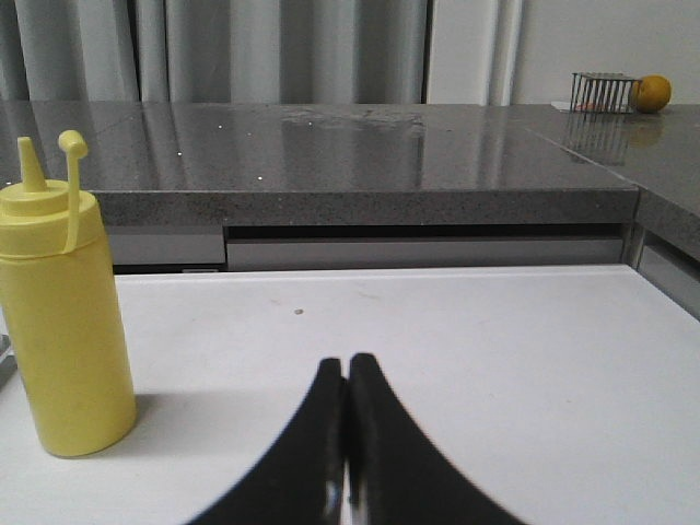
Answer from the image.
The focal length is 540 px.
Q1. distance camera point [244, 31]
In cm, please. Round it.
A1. The depth is 112 cm.

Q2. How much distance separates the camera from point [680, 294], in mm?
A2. 548 mm, roughly.

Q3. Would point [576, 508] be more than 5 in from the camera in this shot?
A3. yes

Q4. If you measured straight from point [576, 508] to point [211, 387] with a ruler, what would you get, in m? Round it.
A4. About 0.26 m, straight-line.

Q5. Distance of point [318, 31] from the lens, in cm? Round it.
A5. I'd say 115 cm.

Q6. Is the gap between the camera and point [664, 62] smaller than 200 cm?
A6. yes

